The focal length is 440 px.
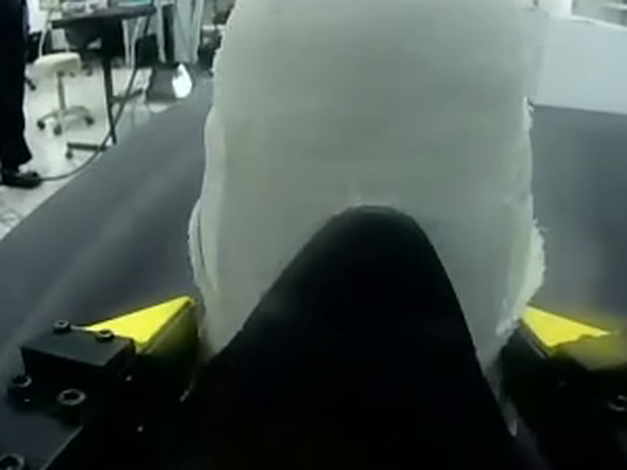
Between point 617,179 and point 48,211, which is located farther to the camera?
point 617,179

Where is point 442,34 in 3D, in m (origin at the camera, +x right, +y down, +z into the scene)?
(0.018, -0.028, 0.055)

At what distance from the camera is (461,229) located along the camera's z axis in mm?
69

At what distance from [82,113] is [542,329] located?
10.287 feet

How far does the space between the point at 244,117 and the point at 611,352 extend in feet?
0.266

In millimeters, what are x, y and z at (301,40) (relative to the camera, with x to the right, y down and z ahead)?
(-2, -27, 58)

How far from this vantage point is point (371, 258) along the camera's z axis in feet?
0.203

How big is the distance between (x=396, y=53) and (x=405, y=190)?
0.021m

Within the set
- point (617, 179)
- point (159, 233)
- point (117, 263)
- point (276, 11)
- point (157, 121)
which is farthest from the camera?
point (157, 121)

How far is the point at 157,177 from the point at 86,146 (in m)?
2.247

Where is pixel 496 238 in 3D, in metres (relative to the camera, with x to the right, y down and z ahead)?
(0.031, 0.001, 0.071)

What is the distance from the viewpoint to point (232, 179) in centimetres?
7.1

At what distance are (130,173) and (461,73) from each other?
229mm

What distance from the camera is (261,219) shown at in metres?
0.072

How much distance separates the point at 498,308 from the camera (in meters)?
0.080

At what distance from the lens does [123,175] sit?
244mm

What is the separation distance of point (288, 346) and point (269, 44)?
0.045m

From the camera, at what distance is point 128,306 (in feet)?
0.494

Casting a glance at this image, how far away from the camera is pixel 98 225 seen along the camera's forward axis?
0.196 m

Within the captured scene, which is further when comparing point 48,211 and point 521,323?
point 48,211

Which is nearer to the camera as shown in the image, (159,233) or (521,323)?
(521,323)

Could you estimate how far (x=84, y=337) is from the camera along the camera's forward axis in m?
0.081

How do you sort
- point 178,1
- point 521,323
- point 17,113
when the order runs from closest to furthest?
point 521,323, point 17,113, point 178,1
